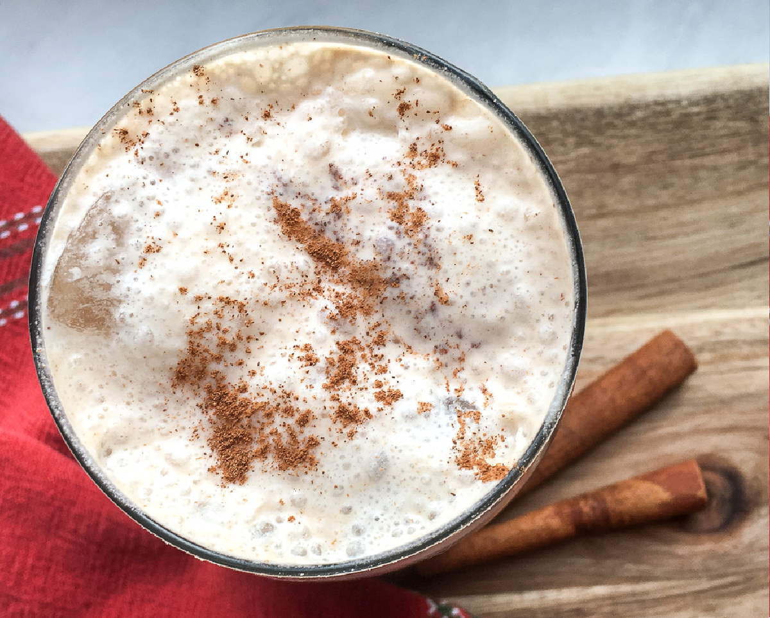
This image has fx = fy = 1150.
Is the milky beverage at (307, 303) less than 30 cm out from the lens?
Yes.
In this photo, does the cinnamon stick at (581, 517) lie less than 10 cm from the point the shot was taken from?
No.
distance from camera to the drink glass at (476, 509)?
Roughly 17 cm.
Who's closer to the camera, pixel (603, 14) or pixel (453, 524)?
Pixel (453, 524).
Which of these is closer to the viewer: pixel (254, 464) or pixel (667, 305)?
Pixel (254, 464).
